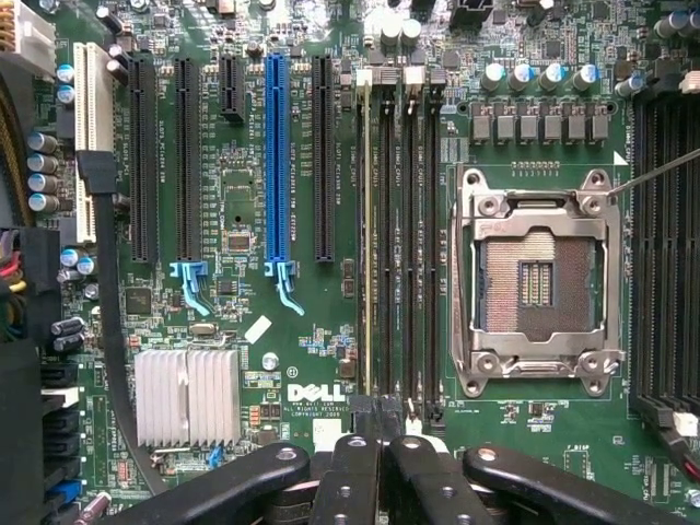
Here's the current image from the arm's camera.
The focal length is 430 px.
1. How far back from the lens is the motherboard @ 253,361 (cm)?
Close to 19.9 centimeters.
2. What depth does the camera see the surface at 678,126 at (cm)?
Roughly 19.2 centimeters from the viewpoint.
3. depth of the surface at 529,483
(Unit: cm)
The depth is 8.9 centimeters.
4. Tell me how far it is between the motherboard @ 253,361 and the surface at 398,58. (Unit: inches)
Close to 6.0 inches.
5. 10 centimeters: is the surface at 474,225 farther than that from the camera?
Yes.
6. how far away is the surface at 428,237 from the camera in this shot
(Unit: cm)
That's 19.2 centimeters.
